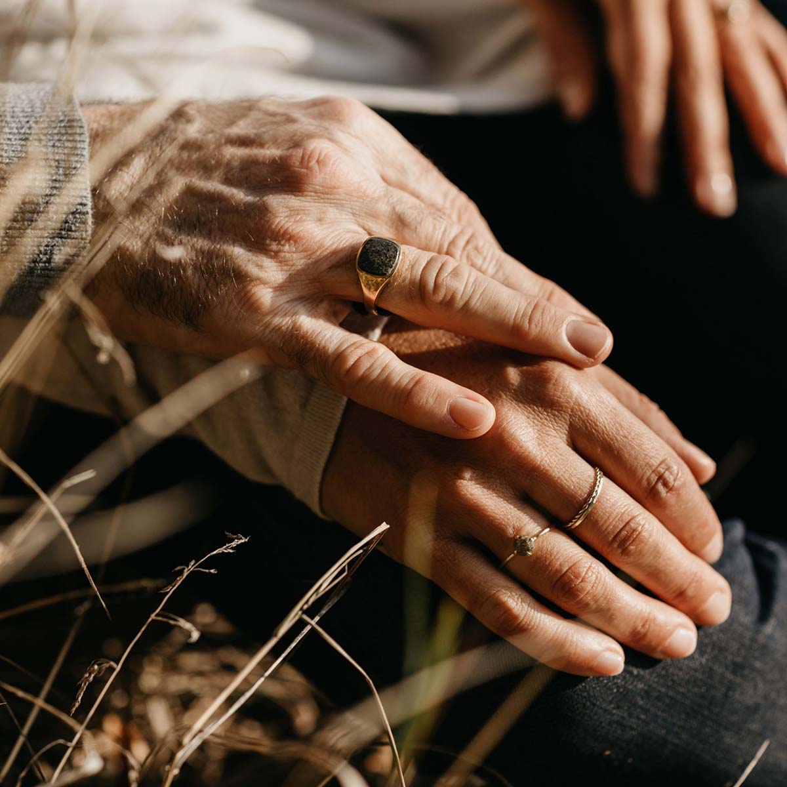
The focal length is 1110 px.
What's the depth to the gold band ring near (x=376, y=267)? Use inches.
Approximately 12.4 inches.
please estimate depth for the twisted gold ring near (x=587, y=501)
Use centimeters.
Depth: 31.6 centimeters.
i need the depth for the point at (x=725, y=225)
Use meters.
That's 0.433 meters.
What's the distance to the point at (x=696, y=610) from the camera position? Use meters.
I'd estimate 0.332 meters.
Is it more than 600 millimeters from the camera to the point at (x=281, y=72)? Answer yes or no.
no
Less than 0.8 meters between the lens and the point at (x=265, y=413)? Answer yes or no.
yes
